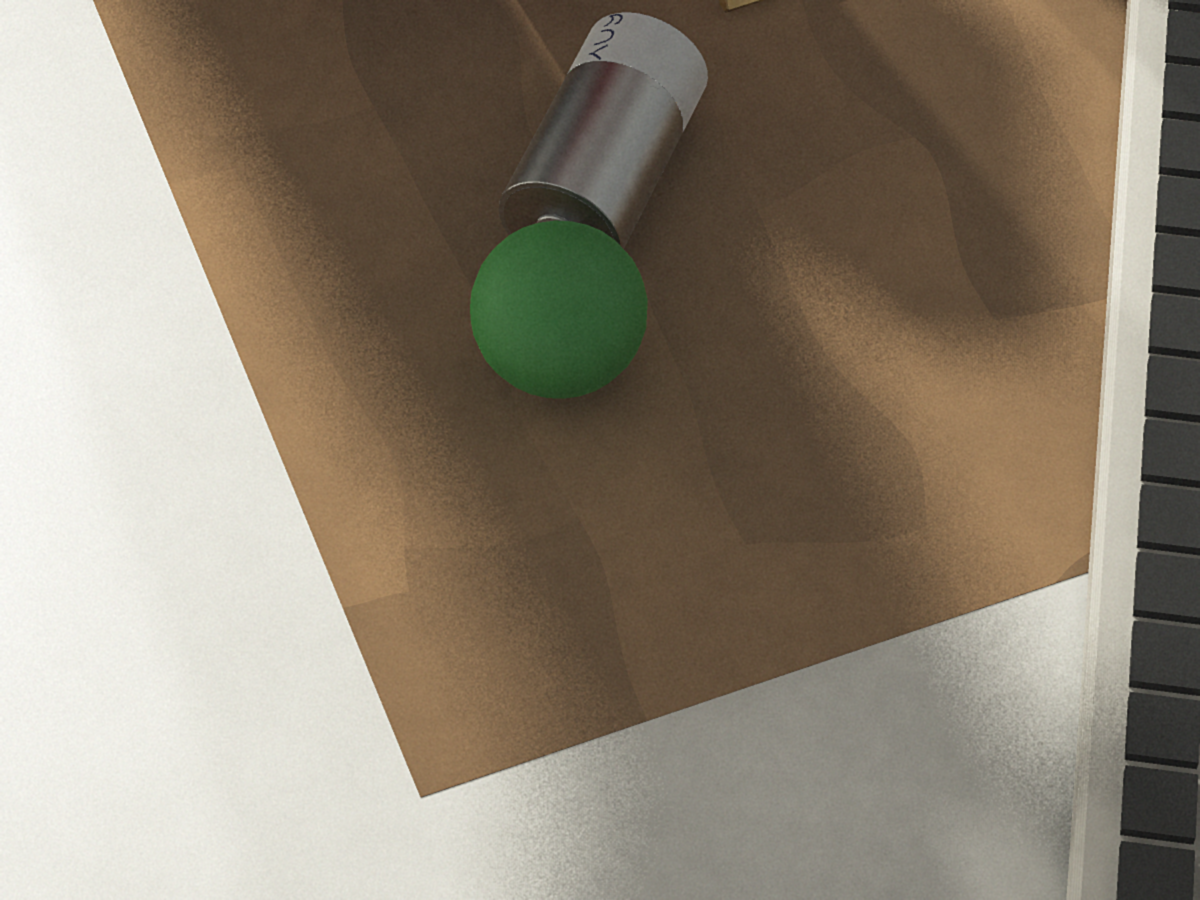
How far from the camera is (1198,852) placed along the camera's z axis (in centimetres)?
70.1

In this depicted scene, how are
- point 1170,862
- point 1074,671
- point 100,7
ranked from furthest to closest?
1. point 100,7
2. point 1074,671
3. point 1170,862

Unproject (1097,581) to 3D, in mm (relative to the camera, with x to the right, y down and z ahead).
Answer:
(115, 30, 742)

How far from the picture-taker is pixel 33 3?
2.825ft

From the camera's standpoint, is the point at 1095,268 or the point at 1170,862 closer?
the point at 1170,862

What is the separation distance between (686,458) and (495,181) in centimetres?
9.9

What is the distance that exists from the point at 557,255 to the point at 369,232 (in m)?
0.077

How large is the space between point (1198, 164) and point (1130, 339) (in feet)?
0.188

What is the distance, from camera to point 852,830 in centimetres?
71.9

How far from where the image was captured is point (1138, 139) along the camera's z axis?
2.684 ft

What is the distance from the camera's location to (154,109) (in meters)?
0.839

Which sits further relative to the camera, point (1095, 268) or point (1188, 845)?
point (1095, 268)

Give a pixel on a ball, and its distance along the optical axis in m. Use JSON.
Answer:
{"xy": [558, 309], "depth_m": 0.754}

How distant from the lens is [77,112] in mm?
839

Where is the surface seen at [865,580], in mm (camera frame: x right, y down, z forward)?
(62, 31, 757)

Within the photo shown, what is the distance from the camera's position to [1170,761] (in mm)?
712

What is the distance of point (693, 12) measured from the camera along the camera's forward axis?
861mm

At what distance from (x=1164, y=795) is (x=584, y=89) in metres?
0.230
